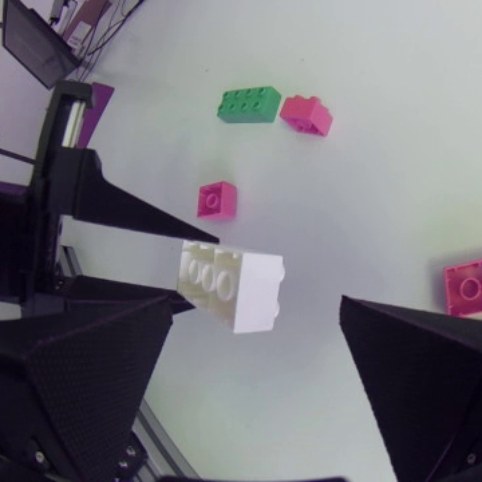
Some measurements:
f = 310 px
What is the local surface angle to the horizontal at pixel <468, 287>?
5°
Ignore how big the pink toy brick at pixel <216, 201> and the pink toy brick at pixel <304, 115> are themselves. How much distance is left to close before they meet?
0.075 meters
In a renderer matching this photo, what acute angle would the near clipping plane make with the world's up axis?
50°
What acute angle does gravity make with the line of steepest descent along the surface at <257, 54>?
90°
